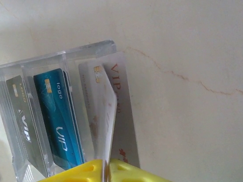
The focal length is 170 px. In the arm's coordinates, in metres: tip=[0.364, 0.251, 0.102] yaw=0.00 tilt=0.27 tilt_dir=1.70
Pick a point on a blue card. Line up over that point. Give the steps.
Blue card: at (57, 119)
Spot straight below the gripper: (108, 123)
Gap right in the image ≈ -0.036 m
Gap up in the image ≈ 0.016 m
Image right, in the arm's axes = (cos(yaw), sin(yaw)) = (cos(0.00), sin(0.00)) = (1.000, 0.000)
Image up, in the arm's axes = (-sin(yaw), cos(yaw)) = (0.000, 1.000)
Move = gap right × image right + gap up × image up = -0.036 × (1.000, 0.000) + 0.016 × (0.000, 1.000) = (-0.036, 0.016) m
New position = tip + move = (0.364, 0.251) + (-0.036, 0.016) = (0.328, 0.267) m
Distance to move = √((-0.036)² + 0.016²) = 0.039 m
Lined up before the move (within 0.02 m)? 0.039 ≥ 0.02, so no
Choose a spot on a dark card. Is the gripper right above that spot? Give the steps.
Dark card: at (21, 114)
Spot straight below the gripper: (108, 123)
Gap right in the image ≈ -0.076 m
Gap up in the image ≈ 0.015 m
Image right, in the arm's axes = (cos(yaw), sin(yaw)) = (cos(0.00), sin(0.00)) = (1.000, 0.000)
Image up, in the arm's axes = (-sin(yaw), cos(yaw)) = (0.000, 1.000)
Move = gap right × image right + gap up × image up = -0.076 × (1.000, 0.000) + 0.015 × (0.000, 1.000) = (-0.076, 0.015) m
New position = tip + move = (0.364, 0.251) + (-0.076, 0.015) = (0.288, 0.266) m
Distance to move = √((-0.076)² + 0.015²) = 0.077 m
Lined up (within 0.02 m)? 0.077 ≥ 0.02, so no
